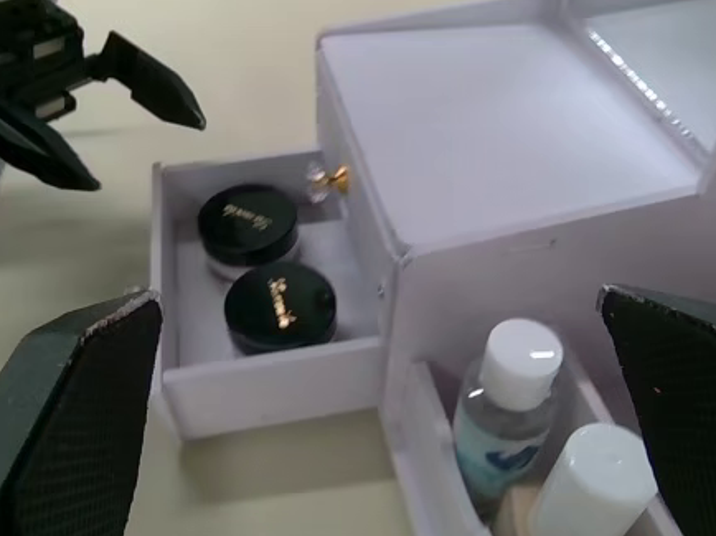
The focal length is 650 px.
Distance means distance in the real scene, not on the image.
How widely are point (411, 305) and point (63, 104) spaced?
23.7cm

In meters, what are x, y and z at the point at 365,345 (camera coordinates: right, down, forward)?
(0.003, 0.032, 0.271)

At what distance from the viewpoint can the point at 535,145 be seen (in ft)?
0.859

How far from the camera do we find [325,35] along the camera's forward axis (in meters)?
0.321

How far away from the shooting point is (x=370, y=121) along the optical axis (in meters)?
0.273

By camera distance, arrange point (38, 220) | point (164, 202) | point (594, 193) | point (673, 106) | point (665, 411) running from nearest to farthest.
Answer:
point (665, 411), point (594, 193), point (673, 106), point (164, 202), point (38, 220)

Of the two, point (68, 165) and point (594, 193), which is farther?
point (68, 165)

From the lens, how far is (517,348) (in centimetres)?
20.3

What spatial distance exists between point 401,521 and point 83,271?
228mm

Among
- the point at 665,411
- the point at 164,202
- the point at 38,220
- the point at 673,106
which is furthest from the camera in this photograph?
the point at 38,220

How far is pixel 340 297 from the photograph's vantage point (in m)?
0.340

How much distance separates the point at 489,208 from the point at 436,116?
0.063m

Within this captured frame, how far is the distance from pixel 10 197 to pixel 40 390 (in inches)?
15.93

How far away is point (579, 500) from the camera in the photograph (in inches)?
6.91

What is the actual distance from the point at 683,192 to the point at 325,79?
163 mm

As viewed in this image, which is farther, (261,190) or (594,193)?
(261,190)

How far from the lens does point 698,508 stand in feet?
0.268

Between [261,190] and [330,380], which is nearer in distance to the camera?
[330,380]

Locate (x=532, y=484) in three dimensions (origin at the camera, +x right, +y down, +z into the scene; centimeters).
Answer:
(5.7, 7.1, 21.6)

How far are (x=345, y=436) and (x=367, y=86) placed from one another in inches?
6.39

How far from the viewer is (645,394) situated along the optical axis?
9.4 cm

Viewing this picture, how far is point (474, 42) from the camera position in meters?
0.324

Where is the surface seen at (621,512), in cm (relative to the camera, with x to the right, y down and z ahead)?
(6.7, 6.2, 16.8)
